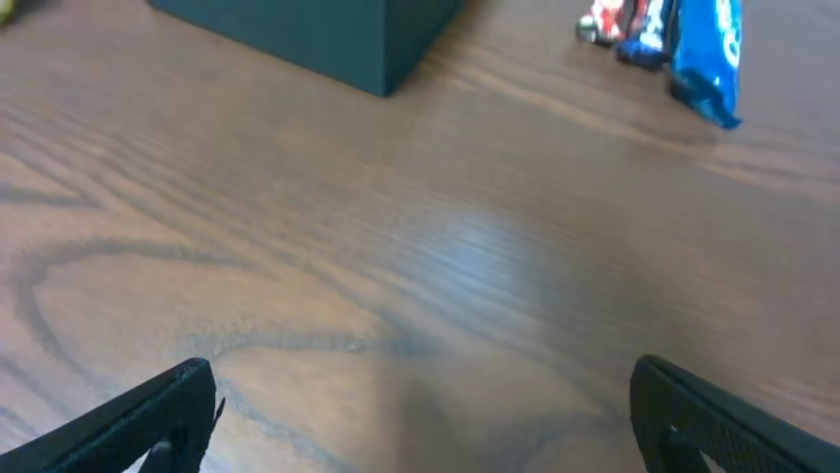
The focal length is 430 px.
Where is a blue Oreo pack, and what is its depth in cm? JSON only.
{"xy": [706, 51], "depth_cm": 27.9}
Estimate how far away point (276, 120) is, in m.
0.27
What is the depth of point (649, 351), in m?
0.20
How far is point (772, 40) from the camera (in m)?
0.36
